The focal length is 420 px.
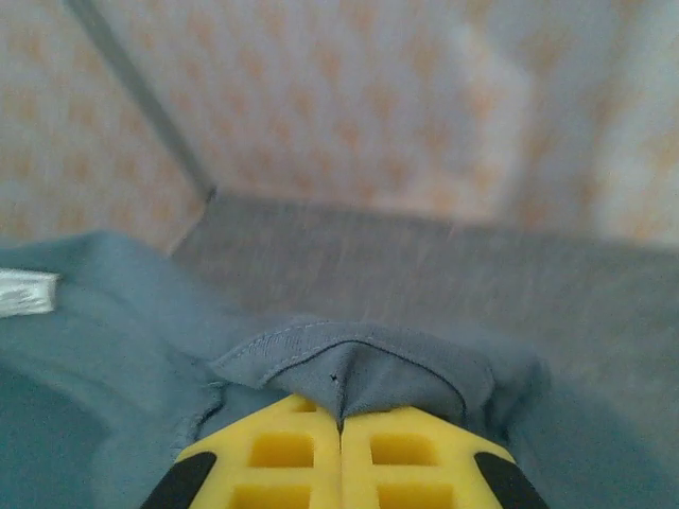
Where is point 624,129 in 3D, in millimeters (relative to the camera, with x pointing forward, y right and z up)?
(479, 327, 141)

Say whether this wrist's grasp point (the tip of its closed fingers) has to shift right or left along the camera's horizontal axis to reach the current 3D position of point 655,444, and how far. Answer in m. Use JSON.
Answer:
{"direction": "right", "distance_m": 0.324}

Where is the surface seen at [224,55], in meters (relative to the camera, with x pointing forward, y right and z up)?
(0.667, -0.193, 0.316)

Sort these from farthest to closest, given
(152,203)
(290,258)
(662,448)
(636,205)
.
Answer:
(152,203) → (290,258) → (636,205) → (662,448)

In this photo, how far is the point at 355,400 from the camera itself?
0.08m

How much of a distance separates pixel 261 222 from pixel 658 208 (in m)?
0.65

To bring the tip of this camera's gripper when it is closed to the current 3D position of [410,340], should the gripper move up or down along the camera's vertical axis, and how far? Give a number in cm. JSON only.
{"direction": "up", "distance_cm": 1.7}

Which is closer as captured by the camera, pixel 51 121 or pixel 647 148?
pixel 647 148

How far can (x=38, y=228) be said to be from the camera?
710 mm

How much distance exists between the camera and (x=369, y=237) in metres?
0.73

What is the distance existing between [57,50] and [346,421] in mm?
857

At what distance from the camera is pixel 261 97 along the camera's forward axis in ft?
2.30

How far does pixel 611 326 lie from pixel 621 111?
0.850 feet

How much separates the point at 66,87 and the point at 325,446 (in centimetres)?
85.5

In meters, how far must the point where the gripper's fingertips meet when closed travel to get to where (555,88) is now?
0.51

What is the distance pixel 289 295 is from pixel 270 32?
15.88 inches

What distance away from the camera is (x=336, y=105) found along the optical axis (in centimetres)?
64.1

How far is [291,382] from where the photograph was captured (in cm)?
8.4

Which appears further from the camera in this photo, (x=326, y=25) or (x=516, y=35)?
(x=326, y=25)

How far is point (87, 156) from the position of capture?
75.8 cm

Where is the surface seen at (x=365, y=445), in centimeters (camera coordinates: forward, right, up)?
(6.6, 0.3, -3.1)

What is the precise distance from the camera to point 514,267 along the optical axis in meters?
0.61

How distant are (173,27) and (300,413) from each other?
0.76 meters

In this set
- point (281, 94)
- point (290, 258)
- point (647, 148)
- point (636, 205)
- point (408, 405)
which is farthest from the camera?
point (290, 258)

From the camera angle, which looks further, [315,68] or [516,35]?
[315,68]

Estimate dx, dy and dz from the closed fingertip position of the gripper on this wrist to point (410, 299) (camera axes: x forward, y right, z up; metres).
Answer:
(0.533, 0.099, -0.038)

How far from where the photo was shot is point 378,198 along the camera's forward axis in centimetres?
75.9
